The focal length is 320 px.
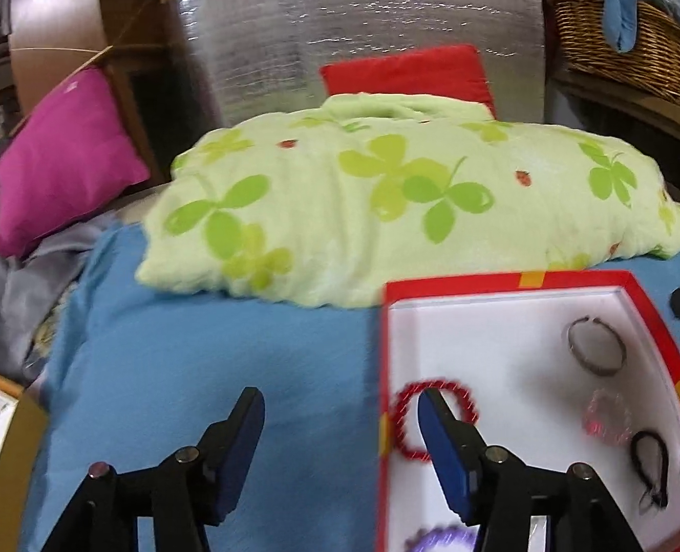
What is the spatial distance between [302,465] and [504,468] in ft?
0.51

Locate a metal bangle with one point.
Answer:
(595,345)

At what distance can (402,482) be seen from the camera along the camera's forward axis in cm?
15.8

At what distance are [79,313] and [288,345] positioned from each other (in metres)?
0.34

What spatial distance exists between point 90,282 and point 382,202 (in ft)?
1.38

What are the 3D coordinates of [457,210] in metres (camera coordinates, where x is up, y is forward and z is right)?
(0.065, 0.281, 0.111)

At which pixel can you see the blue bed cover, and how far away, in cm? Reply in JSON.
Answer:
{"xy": [215, 371], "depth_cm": 25.6}

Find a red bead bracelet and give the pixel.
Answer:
(399,420)

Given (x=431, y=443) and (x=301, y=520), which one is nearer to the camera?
(x=431, y=443)

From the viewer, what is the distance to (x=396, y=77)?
2.139 feet

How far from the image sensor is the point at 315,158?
0.30 metres

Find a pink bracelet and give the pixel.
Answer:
[606,418]

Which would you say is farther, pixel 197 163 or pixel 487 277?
pixel 197 163

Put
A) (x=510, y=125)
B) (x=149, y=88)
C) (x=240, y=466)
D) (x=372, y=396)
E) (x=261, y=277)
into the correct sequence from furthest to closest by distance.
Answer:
1. (x=149, y=88)
2. (x=510, y=125)
3. (x=261, y=277)
4. (x=372, y=396)
5. (x=240, y=466)

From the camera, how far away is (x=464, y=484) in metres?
0.06

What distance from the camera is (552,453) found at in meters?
0.15

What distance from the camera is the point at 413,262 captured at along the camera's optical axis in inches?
11.31

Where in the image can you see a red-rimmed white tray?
[662, 333]

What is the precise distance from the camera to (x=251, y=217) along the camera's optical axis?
27.7cm

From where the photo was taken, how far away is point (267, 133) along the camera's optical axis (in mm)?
356

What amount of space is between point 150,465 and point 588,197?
488 mm

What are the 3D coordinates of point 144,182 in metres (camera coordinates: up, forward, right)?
(0.218, 0.570, -0.422)
